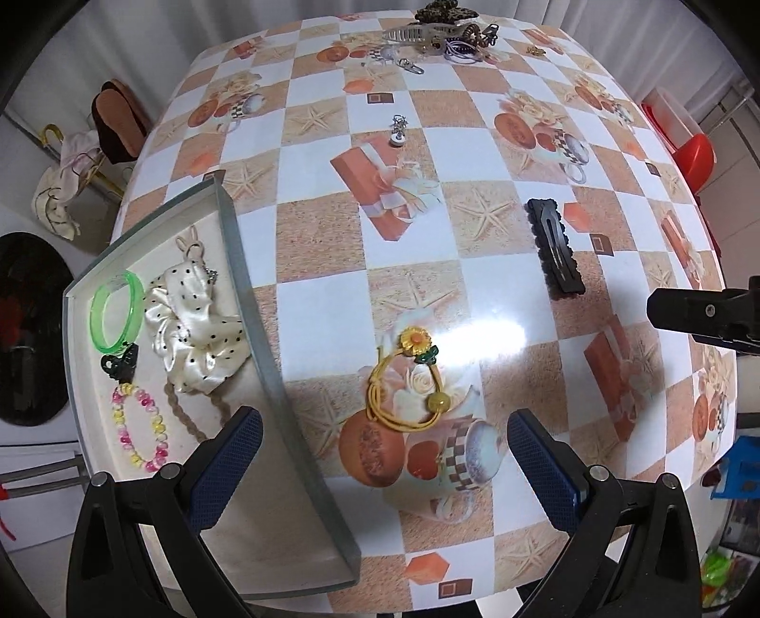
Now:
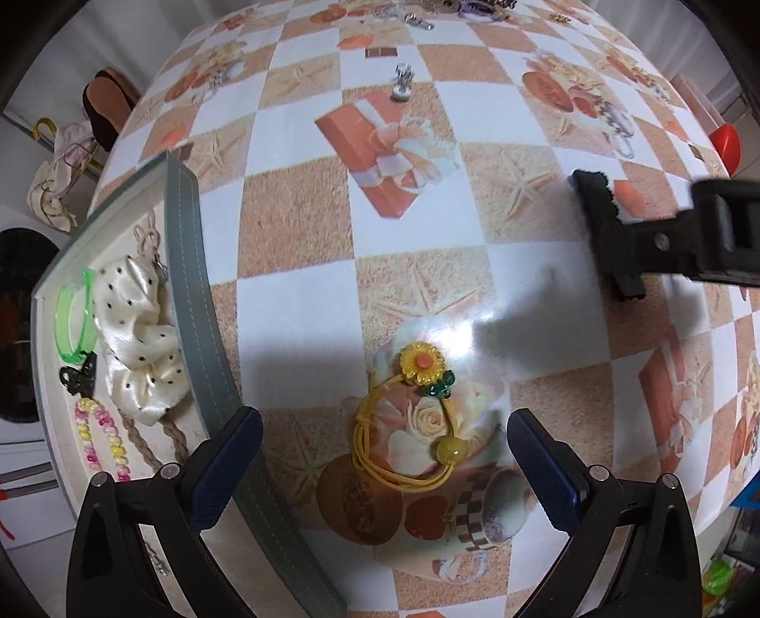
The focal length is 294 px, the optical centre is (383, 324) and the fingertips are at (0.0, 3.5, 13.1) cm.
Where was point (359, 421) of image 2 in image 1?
[373, 382]
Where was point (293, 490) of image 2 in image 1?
[320, 444]
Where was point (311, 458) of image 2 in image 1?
[335, 416]
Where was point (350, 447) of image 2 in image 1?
[365, 404]
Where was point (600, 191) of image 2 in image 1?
[549, 215]
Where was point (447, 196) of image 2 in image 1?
[431, 224]
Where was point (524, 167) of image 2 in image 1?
[490, 199]
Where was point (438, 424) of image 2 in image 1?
[428, 385]
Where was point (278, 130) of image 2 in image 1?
[301, 166]
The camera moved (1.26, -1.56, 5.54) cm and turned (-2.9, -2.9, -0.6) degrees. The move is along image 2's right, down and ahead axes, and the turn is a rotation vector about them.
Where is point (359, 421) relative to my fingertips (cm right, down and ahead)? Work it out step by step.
Match in image 1: (373, 382)
Lens distortion: small
With the camera's turn undone = (373, 382) rotated by (2.9, 2.9, 0.6) degrees = (387, 367)
Shift in y = 367 - 421 = -54 px
Pixels from centre = 367 - 324 = 43 px
Depth = (focal length · move down - pixels from centre · move ahead) / shift = (294 · (-1.56) - 43 · 5.54) / (-54) = (-458.64 - 238.22) / (-54) = -696.86 / (-54) = 12.9 cm
Right of the camera ≈ -1.1 cm
Down from the camera ≈ 4.4 cm
From the fingertips = (right, down, depth) - fingertips = (-1.1, 4.4, 12.9) - (0.0, 3.5, 13.1) = (-1.1, 0.9, -0.2) cm
Would the fingertips close on that exact spot? yes
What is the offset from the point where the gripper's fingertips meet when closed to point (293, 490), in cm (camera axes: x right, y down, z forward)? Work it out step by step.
Match in image 1: (320, 444)
Lens distortion: too large to triangulate
Depth by eye ≈ 12.4 cm
Right of the camera ≈ -4.4 cm
Down from the camera ≈ 8.2 cm
From the fingertips = (right, down, depth) - fingertips = (-4.4, 8.2, 12.4) - (0.0, 3.5, 13.1) = (-4.4, 4.7, -0.7) cm
Would the fingertips close on that exact spot? no
